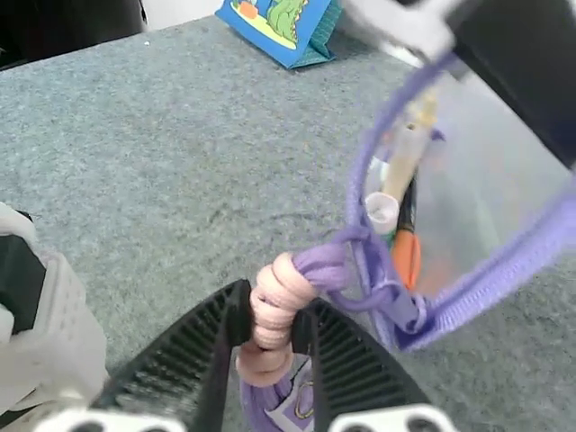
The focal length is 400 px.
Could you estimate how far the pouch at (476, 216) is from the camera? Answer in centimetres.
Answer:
It's 35.9 centimetres away.
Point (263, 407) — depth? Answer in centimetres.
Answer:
Depth: 13.7 centimetres.
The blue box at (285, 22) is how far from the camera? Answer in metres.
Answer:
It's roughly 0.537 metres from the lens.
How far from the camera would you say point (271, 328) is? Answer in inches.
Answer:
Looks like 4.8 inches.
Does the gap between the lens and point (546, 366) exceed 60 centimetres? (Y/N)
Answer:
N
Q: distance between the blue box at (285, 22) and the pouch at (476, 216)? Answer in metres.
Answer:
My estimate is 0.357 metres.
